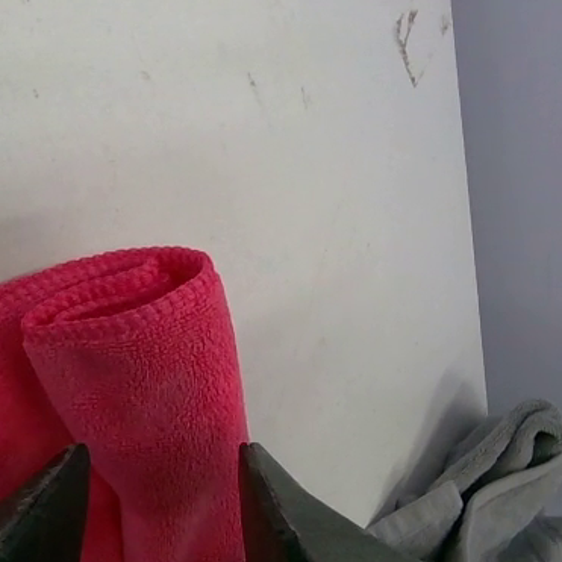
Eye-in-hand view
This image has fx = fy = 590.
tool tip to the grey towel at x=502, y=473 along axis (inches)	4.9
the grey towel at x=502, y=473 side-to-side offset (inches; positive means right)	8.6
